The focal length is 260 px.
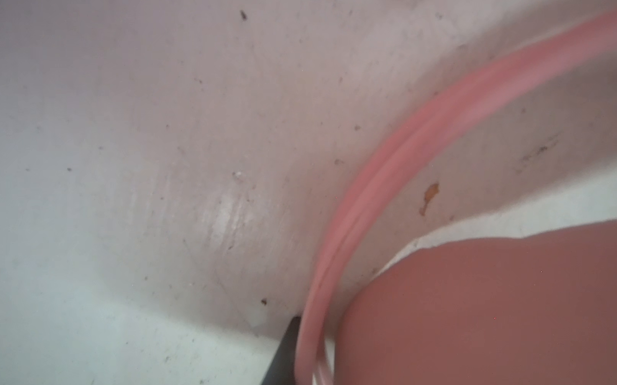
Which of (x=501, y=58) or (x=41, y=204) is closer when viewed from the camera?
(x=501, y=58)

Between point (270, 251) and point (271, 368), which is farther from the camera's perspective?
point (270, 251)

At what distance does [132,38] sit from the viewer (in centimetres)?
7.4

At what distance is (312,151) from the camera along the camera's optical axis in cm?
7.9

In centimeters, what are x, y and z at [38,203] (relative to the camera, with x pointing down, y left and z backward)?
(0.3, 8.7, -9.0)

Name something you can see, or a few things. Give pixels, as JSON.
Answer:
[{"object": "blurred pink mass", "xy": [514, 319]}, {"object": "paired pink headband wires", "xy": [354, 207]}]

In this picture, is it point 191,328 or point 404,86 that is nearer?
point 404,86

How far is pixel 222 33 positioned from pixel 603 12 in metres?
0.103

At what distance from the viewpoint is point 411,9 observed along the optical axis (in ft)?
0.218

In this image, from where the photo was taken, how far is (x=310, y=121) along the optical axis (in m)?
0.077

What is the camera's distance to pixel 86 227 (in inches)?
3.60

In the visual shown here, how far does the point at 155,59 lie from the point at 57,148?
42 mm

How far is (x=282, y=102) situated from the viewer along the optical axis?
76 millimetres

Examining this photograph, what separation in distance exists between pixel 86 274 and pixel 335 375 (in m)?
0.091

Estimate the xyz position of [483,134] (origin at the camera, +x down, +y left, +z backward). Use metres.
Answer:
(-0.016, -0.053, -0.074)

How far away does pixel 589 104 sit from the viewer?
2.73 inches

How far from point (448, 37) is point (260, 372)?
5.05 inches

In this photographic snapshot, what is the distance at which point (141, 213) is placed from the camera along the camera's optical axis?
3.50 inches
